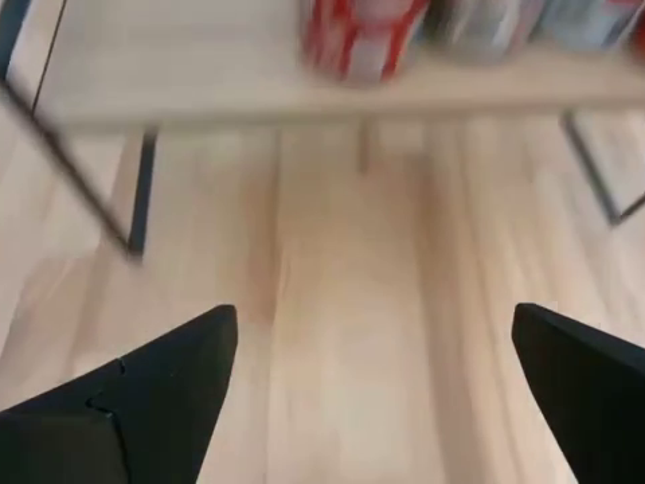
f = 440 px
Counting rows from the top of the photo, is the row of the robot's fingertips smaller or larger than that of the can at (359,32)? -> The row number is larger for the robot's fingertips.
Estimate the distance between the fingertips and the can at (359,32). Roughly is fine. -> Measured at the fingertips, my distance to the can at (359,32) is 16cm.
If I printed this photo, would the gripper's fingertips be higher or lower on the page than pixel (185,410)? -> In the photo, the gripper's fingertips appear higher than pixel (185,410).
